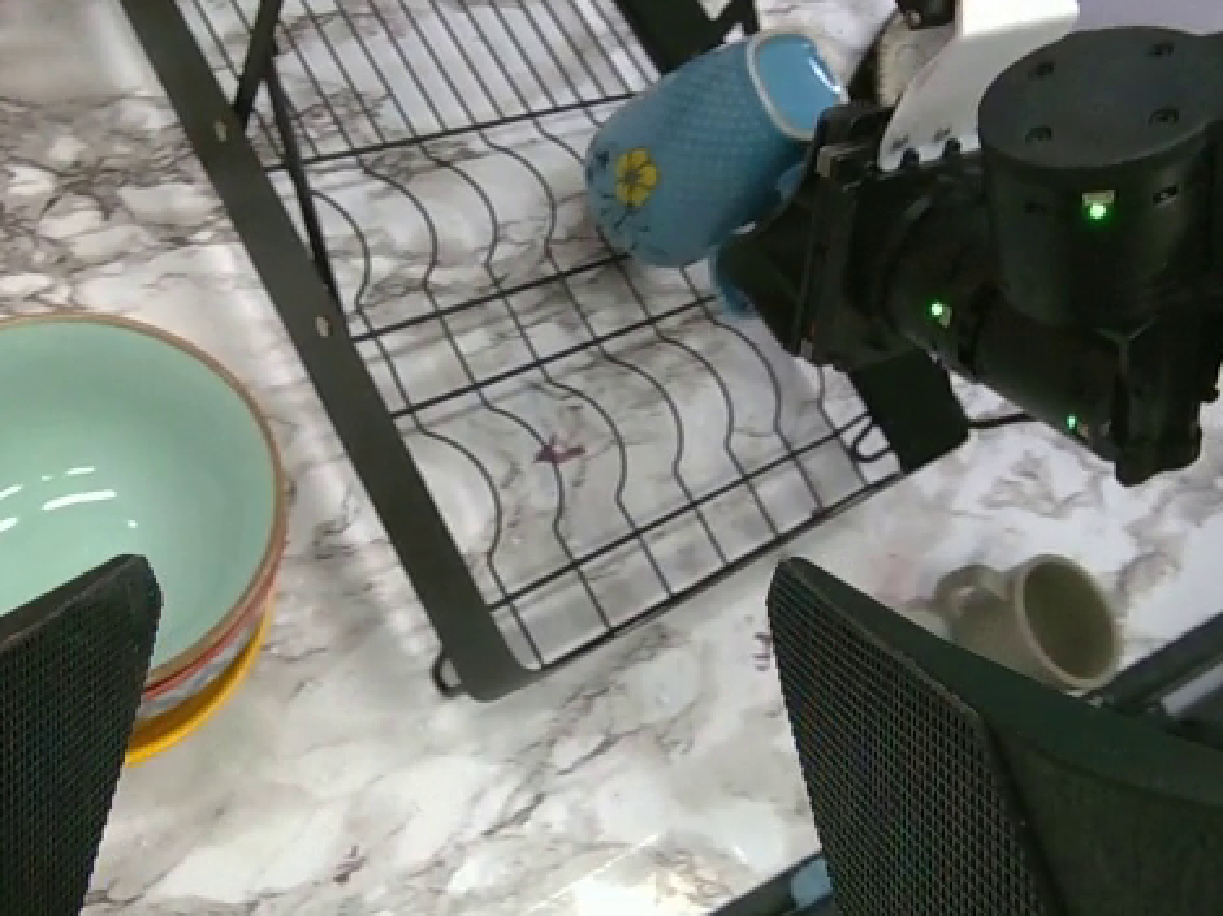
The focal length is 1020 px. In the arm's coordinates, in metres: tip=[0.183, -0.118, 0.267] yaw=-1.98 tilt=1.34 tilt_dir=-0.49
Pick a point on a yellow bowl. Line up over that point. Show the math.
Yellow bowl: pixel (162, 732)
Going straight down, the gripper lands at: (239, 799)
Offset right in the picture: about -0.033 m
Offset up in the picture: about 0.008 m
Picture right, in the arm's axes = (cos(yaw), sin(yaw)) = (cos(-1.98), sin(-1.98)) = (-0.398, -0.917)
Picture up, in the arm's axes = (-sin(yaw), cos(yaw)) = (0.917, -0.398)
Move = offset right * picture right + offset up * picture up = -0.033 * (-0.398, -0.917) + 0.008 * (0.917, -0.398) = (0.020, 0.027) m
Target = tip + move = (0.183, -0.118) + (0.020, 0.027) = (0.203, -0.091) m
Length of the move = sqrt(0.020^2 + 0.027^2) = 0.034 m
Already lined up (within 0.02 m)? 0.034 >= 0.02, so no
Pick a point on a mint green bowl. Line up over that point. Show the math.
Mint green bowl: pixel (35, 451)
Going straight down, the gripper lands at: (239, 799)
Offset right in the picture: about -0.080 m
Offset up in the picture: about 0.083 m
Picture right, in the arm's axes = (cos(yaw), sin(yaw)) = (cos(-1.98), sin(-1.98)) = (-0.398, -0.917)
Picture up, in the arm's axes = (-sin(yaw), cos(yaw)) = (0.917, -0.398)
Move = offset right * picture right + offset up * picture up = -0.080 * (-0.398, -0.917) + 0.083 * (0.917, -0.398) = (0.108, 0.040) m
Target = tip + move = (0.183, -0.118) + (0.108, 0.040) = (0.291, -0.078) m
Length of the move = sqrt(0.108^2 + 0.040^2) = 0.115 m
Already lined up (within 0.02 m)? 0.115 >= 0.02, so no
